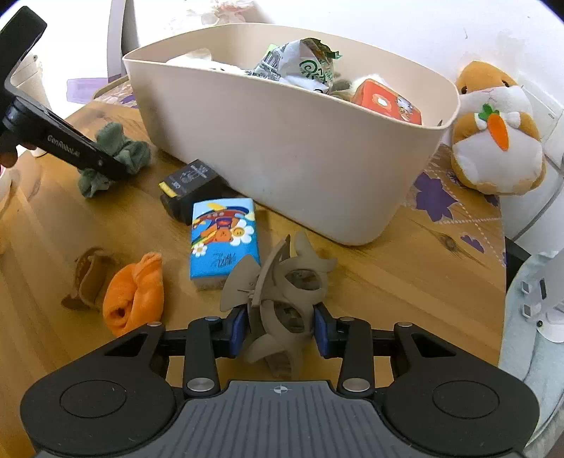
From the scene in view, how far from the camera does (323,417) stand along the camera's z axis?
0.153 ft

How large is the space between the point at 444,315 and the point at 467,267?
0.065m

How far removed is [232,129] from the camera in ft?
0.521

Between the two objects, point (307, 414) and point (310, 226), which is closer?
point (307, 414)

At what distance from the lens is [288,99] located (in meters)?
0.118

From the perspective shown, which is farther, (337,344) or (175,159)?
(175,159)

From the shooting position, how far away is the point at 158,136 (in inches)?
9.19

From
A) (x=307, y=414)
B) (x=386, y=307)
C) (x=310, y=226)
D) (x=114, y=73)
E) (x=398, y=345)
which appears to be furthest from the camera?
(x=114, y=73)

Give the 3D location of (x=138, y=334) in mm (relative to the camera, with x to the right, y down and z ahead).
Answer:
(-49, 30, 78)

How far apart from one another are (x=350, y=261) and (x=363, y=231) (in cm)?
3.1

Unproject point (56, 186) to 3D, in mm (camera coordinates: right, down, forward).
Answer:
(-280, -77, 236)

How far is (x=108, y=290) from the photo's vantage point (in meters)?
0.156

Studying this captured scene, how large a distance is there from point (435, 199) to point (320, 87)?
180 millimetres

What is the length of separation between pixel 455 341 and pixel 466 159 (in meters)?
0.211

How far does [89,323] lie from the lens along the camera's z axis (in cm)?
15.5

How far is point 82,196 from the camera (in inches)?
8.91

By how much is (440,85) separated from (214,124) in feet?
0.740

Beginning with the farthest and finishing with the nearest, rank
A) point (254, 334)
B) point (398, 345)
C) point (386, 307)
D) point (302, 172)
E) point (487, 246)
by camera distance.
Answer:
point (487, 246) > point (386, 307) > point (302, 172) > point (254, 334) > point (398, 345)

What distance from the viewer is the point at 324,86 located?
0.545 ft

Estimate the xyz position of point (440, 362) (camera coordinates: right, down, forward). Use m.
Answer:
(0.046, 0.033, 0.060)

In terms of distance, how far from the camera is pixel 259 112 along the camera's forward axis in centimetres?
13.5

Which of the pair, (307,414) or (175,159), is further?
(175,159)

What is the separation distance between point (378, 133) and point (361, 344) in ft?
0.302
